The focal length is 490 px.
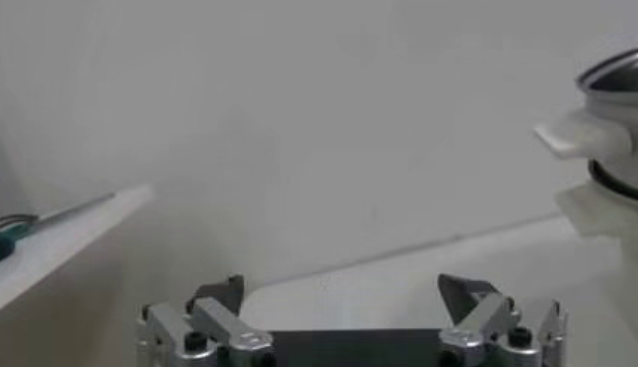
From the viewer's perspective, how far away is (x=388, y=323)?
0.551m

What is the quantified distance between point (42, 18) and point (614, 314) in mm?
783

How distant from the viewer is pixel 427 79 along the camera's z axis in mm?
644

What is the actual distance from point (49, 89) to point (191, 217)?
10.88 inches

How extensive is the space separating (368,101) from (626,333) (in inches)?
15.45

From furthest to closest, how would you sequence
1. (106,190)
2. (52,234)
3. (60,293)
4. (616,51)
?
(60,293)
(106,190)
(616,51)
(52,234)

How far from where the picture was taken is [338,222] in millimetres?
712

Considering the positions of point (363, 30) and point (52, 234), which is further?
point (363, 30)

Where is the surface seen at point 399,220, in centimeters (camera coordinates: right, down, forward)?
(11.5, 5.3, 70.2)

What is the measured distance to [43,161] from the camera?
73.3cm

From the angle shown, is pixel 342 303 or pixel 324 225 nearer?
pixel 342 303

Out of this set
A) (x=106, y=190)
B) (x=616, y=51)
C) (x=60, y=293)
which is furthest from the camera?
(x=60, y=293)

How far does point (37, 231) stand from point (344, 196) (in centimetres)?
38.5

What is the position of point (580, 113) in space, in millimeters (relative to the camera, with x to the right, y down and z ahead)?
(198, -53, 367)

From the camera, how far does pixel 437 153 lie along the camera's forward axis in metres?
0.669

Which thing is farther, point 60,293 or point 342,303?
point 60,293

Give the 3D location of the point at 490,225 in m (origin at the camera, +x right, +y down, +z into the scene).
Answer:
(0.240, 0.058, 0.689)

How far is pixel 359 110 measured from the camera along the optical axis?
0.665m

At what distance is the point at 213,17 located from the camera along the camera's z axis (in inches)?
25.65

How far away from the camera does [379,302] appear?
600 mm

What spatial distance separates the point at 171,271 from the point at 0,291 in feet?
1.342

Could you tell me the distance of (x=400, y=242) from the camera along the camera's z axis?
71.1 cm

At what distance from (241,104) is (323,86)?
11.7cm
